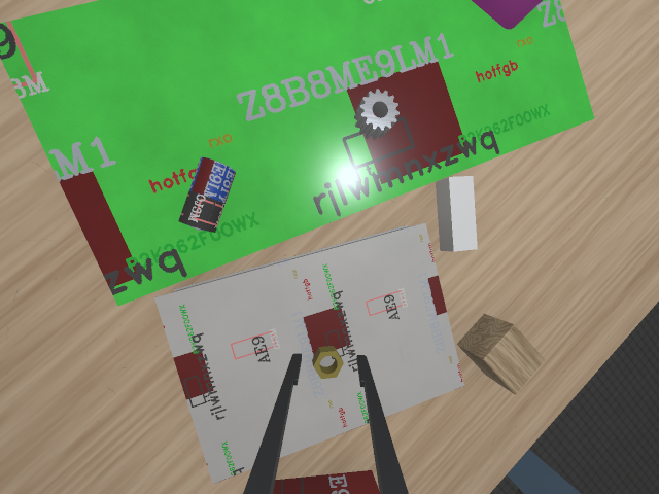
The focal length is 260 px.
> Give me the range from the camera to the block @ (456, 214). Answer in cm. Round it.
23
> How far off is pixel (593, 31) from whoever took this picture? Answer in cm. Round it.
27
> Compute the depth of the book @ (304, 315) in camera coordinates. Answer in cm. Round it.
19
